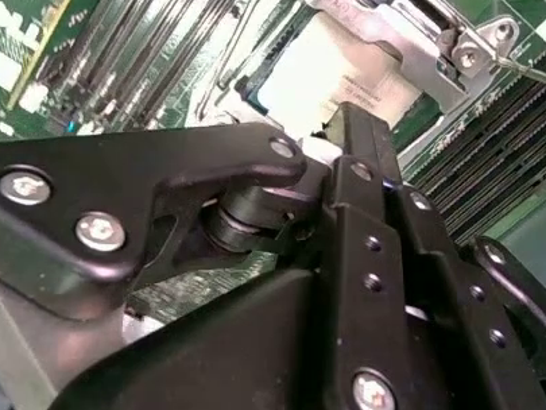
The range from the camera to the spot at pixel x=159, y=337 is 0.07 m.
In this photo, of the spot at pixel x=250, y=139 and the spot at pixel x=233, y=370, the more distant one is the spot at pixel x=250, y=139.
Measured from the camera, the spot at pixel x=99, y=266 is 0.07 m away.
The z-distance from the camera to the spot at pixel x=181, y=112 is 0.19 m.
In the real scene, the spot at pixel x=99, y=266 and the spot at pixel x=181, y=112 are separated by 0.13 m, point to point.
The range from the camera to the spot at pixel x=69, y=131 is 0.18 m.
